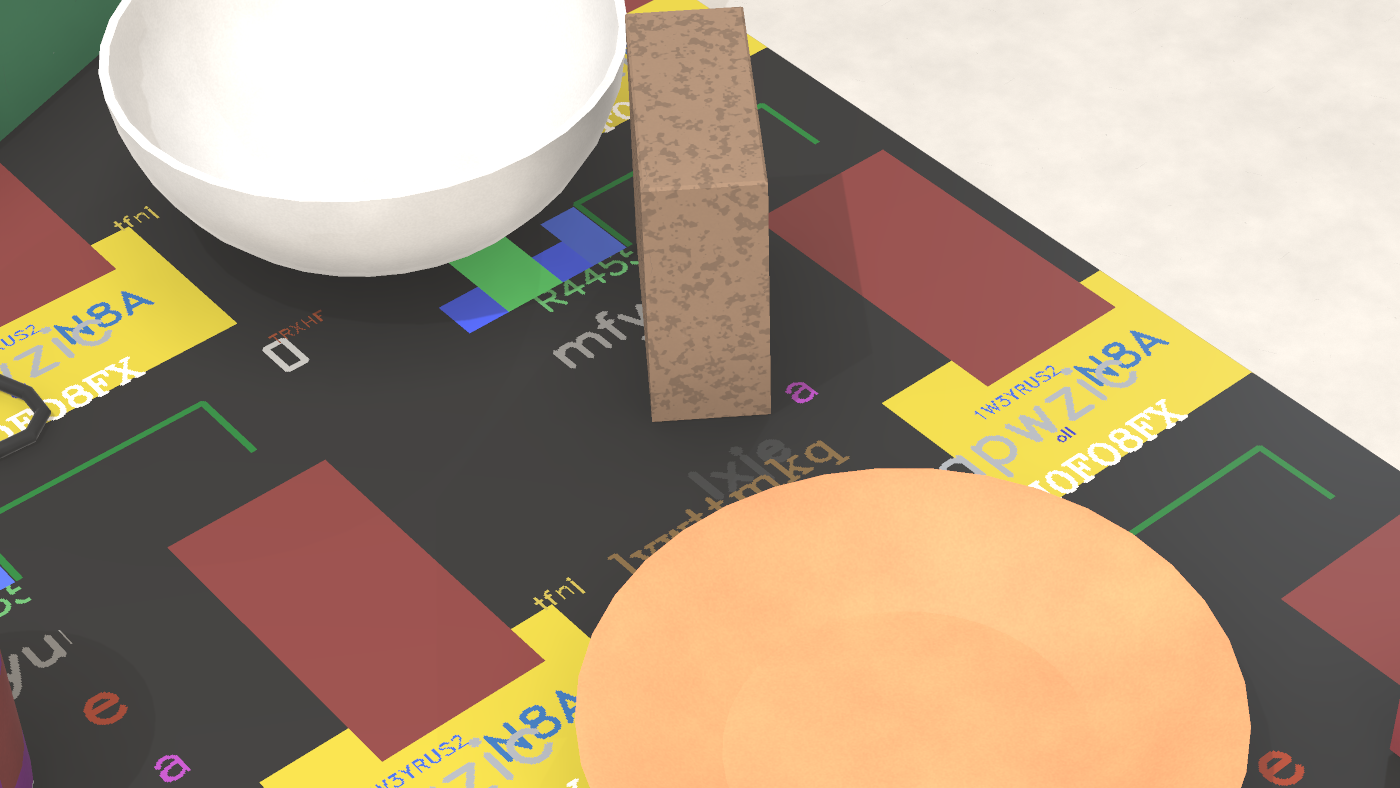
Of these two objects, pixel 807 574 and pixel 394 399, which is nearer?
pixel 807 574

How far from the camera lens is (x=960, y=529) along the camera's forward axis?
81.5 centimetres

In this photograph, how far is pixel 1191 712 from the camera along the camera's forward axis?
0.762 metres

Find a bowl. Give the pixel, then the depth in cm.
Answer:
(362, 119), 97.6 cm

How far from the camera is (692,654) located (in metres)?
0.789

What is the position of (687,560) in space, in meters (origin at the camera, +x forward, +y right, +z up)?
(0.802, -0.003, -0.045)

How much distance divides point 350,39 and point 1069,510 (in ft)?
1.038

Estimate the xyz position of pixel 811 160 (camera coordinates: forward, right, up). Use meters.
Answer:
(0.962, 0.036, 0.076)

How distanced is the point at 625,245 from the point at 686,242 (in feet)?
0.356

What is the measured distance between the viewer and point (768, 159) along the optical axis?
963 millimetres

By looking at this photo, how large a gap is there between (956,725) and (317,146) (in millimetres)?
319

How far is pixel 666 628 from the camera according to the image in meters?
0.790

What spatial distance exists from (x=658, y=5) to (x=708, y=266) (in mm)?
220

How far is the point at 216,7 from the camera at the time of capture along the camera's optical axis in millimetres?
963

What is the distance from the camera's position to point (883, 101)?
2.513 metres

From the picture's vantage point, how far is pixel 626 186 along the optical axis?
37.57 inches

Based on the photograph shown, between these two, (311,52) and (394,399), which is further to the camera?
(311,52)

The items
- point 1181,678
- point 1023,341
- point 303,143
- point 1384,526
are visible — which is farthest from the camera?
point 303,143
